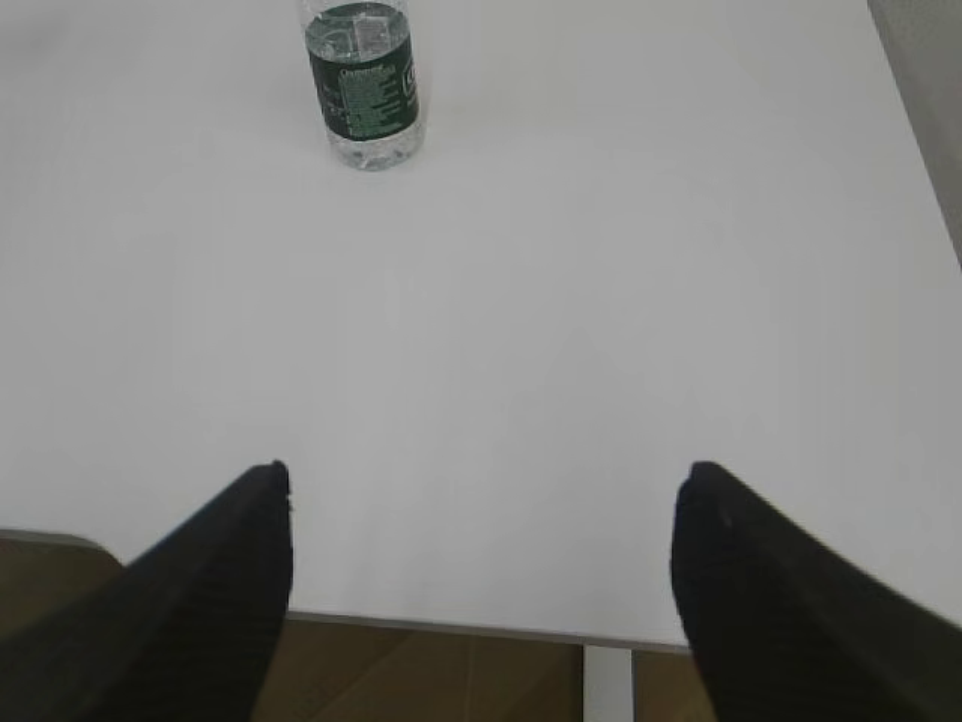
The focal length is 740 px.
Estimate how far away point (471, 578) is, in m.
0.323
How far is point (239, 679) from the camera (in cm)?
9.8
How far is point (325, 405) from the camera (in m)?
0.371
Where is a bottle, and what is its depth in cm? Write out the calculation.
Position in the image: (361, 91)
Opposite edges: (316, 89), (415, 74)
Size in pixels = √((415 - 316)² + (89 - 74)²) = 100 px
Actual size ≈ 5.7 cm
Depth = focal length · actual size / size in pixels = 740 · 5.7 / 100 = 42.2 cm
